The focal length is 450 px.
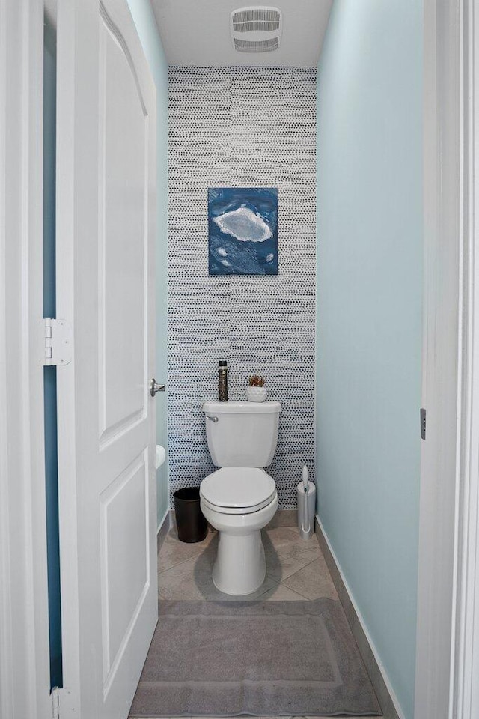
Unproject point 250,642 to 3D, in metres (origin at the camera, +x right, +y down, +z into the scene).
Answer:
(0.04, 1.03, 1.63)

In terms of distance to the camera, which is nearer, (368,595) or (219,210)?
(368,595)

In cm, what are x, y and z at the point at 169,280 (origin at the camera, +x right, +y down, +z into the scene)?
(-41, -46, 262)

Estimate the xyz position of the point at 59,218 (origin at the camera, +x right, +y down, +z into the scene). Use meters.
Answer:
(-0.37, -0.29, 0.91)

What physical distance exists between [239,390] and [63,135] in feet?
6.25

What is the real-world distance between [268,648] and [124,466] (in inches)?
35.9

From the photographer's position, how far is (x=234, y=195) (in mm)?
2604

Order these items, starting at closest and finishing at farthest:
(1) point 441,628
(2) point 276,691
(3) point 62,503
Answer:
(1) point 441,628, (3) point 62,503, (2) point 276,691

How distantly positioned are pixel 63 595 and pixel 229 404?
1560 mm

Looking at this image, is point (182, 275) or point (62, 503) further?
point (182, 275)

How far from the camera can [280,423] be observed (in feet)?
8.75

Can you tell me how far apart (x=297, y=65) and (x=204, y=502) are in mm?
2457

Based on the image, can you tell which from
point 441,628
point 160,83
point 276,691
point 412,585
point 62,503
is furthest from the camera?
point 160,83

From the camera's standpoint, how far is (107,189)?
3.71 feet

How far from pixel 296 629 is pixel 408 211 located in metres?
1.53

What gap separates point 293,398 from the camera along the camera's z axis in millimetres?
2668

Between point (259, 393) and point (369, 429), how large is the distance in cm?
105

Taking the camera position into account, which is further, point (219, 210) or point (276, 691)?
point (219, 210)

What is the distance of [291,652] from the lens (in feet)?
5.17

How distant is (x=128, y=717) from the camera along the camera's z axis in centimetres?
130

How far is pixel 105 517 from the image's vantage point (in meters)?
1.12

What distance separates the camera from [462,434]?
70cm

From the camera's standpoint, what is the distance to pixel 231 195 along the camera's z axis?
2.60 meters
